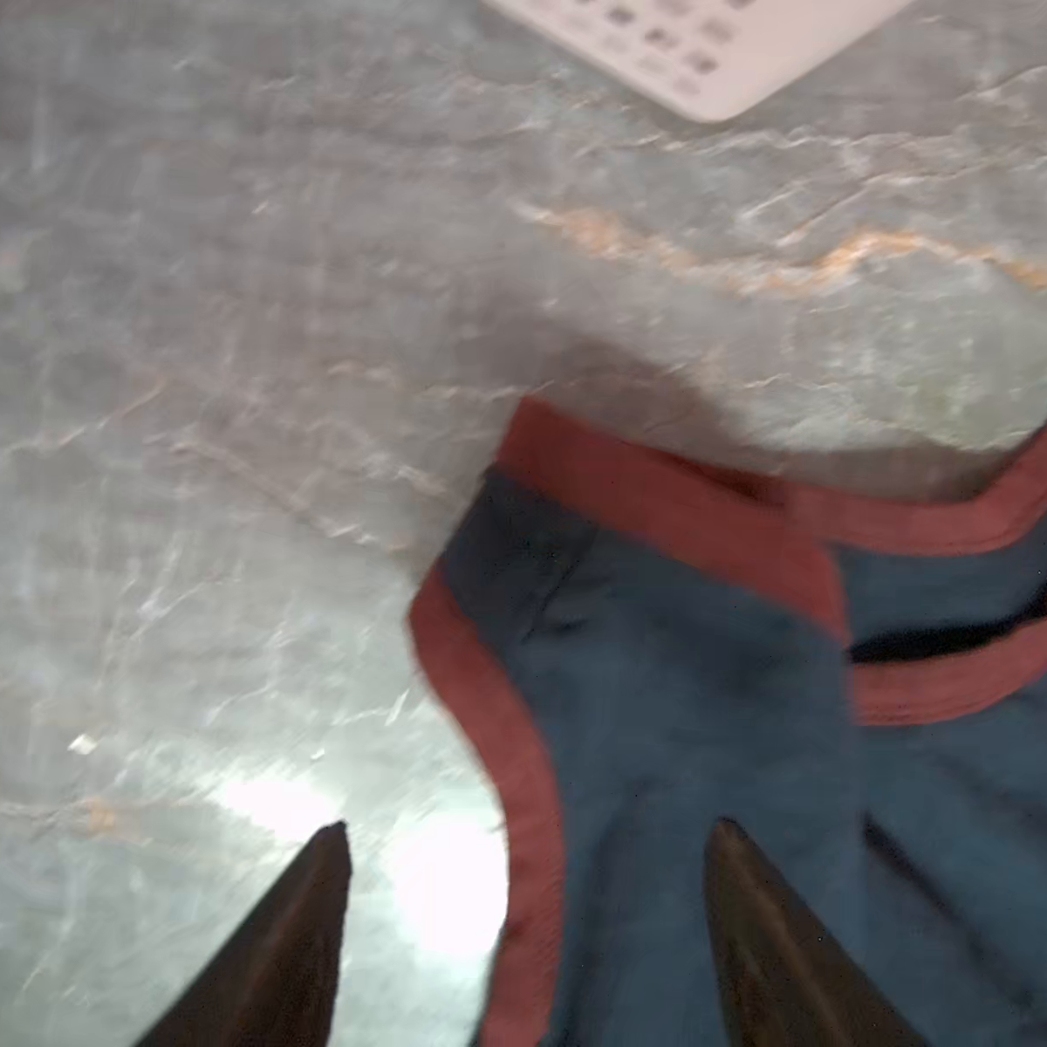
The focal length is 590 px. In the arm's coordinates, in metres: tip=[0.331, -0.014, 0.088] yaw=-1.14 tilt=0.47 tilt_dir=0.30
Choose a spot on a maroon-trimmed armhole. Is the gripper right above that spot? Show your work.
Maroon-trimmed armhole: at (530, 994)
Going straight down, the gripper lands at: (506, 718)
Offset right in the picture ≈ 0.008 m
Offset up in the picture ≈ -0.079 m
Picture right, in the arm's axes = (cos(yaw), sin(yaw)) = (cos(-1.14), sin(-1.14)) = (0.418, -0.909)
Picture up, in the arm's axes = (-sin(yaw), cos(yaw)) = (0.909, 0.418)
Move = offset right * picture right + offset up * picture up = 0.008 * (0.418, -0.909) + (-0.079) * (0.909, 0.418) = (-0.068, -0.040) m
New position = tip + move = (0.331, -0.014) + (-0.068, -0.040) = (0.263, -0.054) m
Length of the move = sqrt((-0.068)^2 + (-0.040)^2) = 0.079 m
Lined up (within 0.02 m)? 0.079 >= 0.02, so no
